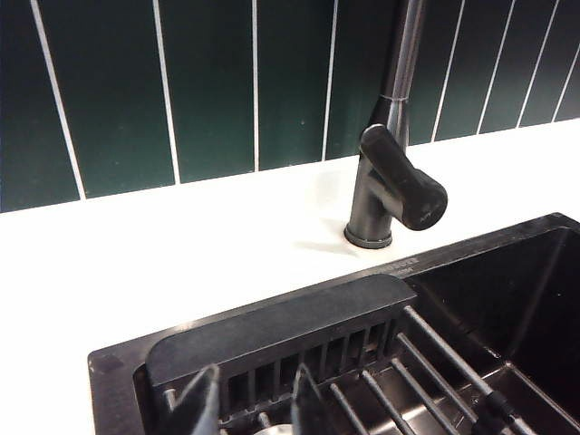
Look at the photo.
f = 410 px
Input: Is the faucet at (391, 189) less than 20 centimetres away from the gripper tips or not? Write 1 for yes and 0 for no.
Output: 0
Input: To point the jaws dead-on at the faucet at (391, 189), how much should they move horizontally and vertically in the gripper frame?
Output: 8.0 centimetres right / 5.6 centimetres down
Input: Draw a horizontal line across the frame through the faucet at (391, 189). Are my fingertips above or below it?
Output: below
